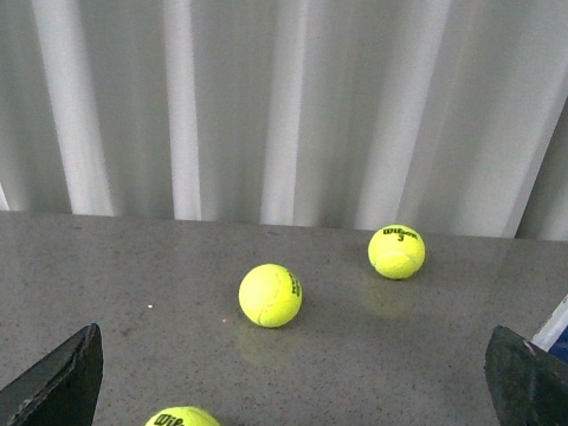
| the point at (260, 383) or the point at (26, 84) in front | the point at (260, 383) |
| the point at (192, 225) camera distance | 69.2cm |
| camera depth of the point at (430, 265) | 65.4cm |
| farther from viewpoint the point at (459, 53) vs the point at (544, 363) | the point at (459, 53) |
